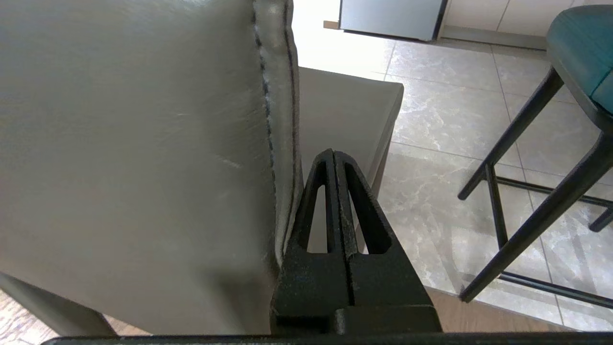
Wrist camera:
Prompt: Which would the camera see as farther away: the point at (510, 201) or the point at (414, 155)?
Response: the point at (414, 155)

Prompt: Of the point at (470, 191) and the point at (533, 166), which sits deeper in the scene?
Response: the point at (533, 166)

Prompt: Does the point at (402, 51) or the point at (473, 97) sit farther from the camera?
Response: the point at (402, 51)

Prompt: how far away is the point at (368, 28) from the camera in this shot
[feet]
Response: 7.0 feet

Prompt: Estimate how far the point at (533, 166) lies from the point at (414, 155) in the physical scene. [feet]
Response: 1.5 feet

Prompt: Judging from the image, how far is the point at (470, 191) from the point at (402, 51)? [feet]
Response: 4.1 feet

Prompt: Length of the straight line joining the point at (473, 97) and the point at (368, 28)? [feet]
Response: 3.0 feet

